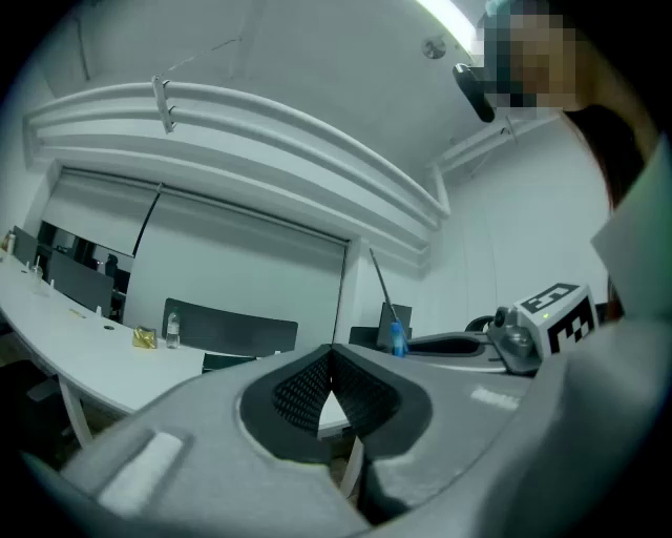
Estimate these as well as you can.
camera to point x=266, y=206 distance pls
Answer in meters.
about 1.155 m
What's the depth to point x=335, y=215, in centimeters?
about 133.5 cm
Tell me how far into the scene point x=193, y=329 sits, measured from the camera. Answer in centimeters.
about 69.3 cm
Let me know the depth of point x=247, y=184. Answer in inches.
about 39.9 in
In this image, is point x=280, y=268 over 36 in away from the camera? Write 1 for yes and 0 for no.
1
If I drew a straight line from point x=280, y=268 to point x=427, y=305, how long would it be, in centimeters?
about 167.2 cm
